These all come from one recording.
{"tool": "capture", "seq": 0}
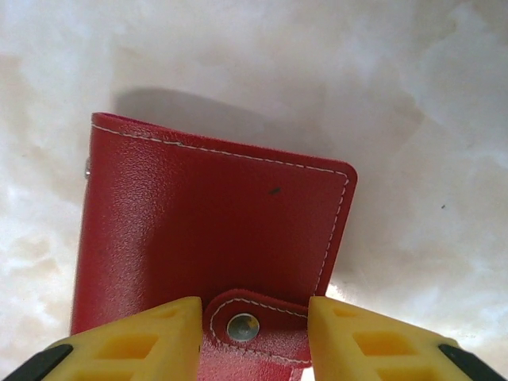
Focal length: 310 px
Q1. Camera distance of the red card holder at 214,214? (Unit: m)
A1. 0.087 m

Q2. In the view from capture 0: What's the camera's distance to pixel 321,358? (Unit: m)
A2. 0.079 m

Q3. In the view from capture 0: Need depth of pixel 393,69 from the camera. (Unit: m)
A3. 0.092 m

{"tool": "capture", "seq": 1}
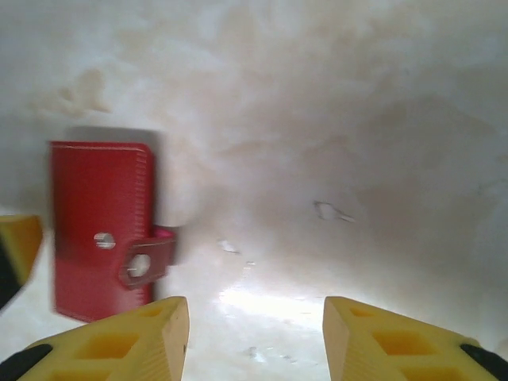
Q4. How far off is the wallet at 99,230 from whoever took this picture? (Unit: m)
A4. 0.167 m

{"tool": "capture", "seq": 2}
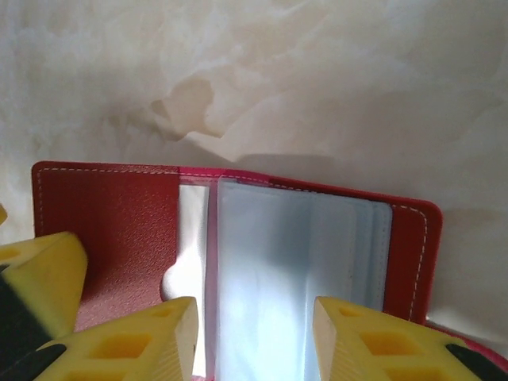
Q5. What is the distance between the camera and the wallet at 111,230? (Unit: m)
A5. 0.126 m

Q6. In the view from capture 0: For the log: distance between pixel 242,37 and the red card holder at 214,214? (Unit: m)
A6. 0.052 m

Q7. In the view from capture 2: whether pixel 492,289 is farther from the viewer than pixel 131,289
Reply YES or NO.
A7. NO

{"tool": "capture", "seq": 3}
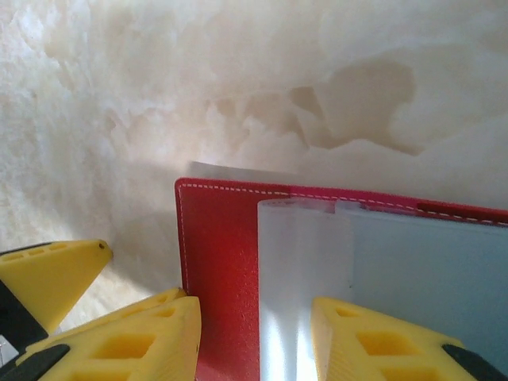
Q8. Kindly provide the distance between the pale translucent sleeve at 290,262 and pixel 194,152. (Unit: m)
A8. 0.067 m

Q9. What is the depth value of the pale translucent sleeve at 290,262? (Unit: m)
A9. 0.123 m

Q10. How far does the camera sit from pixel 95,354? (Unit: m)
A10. 0.063 m

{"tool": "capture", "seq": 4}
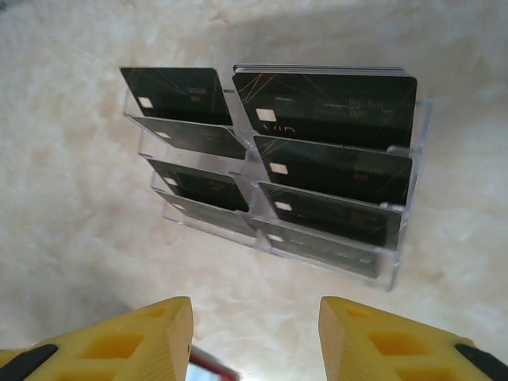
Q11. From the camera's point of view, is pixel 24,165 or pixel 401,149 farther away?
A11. pixel 24,165

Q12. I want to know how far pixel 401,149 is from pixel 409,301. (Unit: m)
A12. 0.123 m

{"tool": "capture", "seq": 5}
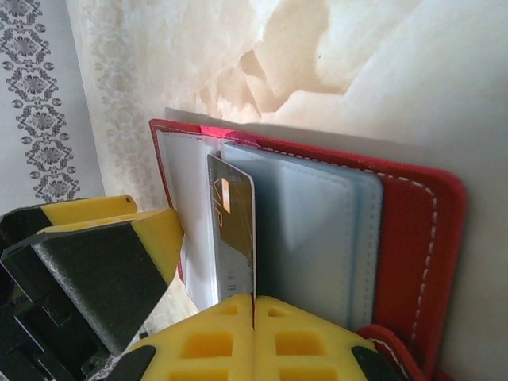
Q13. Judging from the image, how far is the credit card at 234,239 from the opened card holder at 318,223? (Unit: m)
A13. 0.041 m

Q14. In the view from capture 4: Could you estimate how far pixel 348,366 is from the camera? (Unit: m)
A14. 0.067 m

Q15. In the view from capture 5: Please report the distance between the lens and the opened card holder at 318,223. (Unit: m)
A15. 0.075 m

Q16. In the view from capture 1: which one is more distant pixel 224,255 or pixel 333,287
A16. pixel 224,255

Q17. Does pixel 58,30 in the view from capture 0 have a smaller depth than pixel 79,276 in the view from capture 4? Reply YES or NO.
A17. YES

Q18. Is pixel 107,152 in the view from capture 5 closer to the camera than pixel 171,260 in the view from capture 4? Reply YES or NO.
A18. NO

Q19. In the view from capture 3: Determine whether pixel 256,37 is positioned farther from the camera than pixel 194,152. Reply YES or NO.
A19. NO

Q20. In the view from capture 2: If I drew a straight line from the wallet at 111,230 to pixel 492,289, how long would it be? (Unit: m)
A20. 0.132 m

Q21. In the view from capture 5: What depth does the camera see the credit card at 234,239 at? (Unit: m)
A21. 0.109 m

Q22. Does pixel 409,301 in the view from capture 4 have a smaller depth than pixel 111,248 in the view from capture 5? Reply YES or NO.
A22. NO

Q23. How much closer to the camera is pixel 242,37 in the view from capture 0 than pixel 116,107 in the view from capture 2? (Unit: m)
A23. 0.078 m

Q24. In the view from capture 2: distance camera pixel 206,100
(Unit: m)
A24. 0.134 m

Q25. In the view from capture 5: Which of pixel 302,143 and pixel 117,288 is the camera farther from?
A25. pixel 117,288

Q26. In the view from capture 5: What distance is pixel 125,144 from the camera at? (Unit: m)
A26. 0.296 m

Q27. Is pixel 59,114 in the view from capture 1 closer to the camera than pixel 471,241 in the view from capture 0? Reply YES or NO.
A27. NO

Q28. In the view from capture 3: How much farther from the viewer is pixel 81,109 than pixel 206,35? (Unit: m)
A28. 0.080 m

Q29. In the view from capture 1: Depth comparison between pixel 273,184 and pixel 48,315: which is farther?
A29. pixel 48,315

